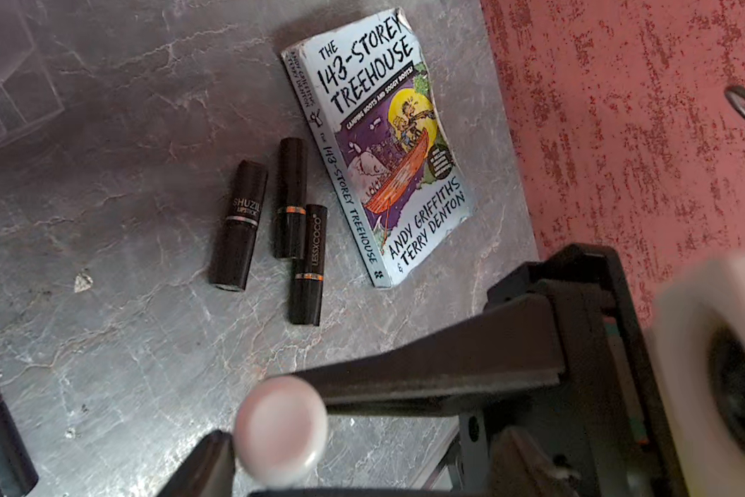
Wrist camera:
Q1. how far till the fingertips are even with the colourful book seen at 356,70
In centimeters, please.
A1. It's 32.1 cm.

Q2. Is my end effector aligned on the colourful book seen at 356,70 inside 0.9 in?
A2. Yes

